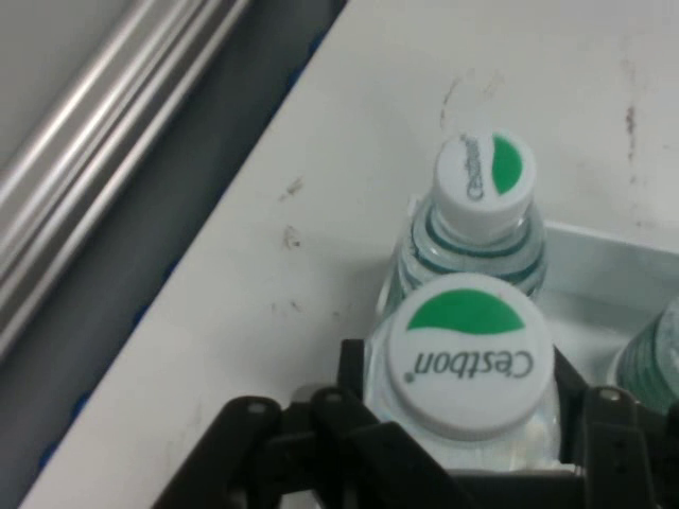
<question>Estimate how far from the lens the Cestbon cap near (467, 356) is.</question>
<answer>The z-distance from the camera to the Cestbon cap near (467, 356) is 14.7 centimeters.</answer>
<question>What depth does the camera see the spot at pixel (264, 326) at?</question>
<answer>The distance from the camera to the spot at pixel (264, 326) is 38.7 centimeters.</answer>
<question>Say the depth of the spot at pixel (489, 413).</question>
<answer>From the viewpoint of this photo, the spot at pixel (489, 413) is 13.9 centimeters away.</answer>
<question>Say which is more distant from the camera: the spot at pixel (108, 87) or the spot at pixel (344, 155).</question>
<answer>Of the pair the spot at pixel (108, 87) and the spot at pixel (344, 155), the one farther out is the spot at pixel (108, 87).</answer>
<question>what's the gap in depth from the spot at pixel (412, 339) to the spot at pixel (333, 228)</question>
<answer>The depth of the spot at pixel (333, 228) exceeds that of the spot at pixel (412, 339) by 25.4 centimeters.</answer>
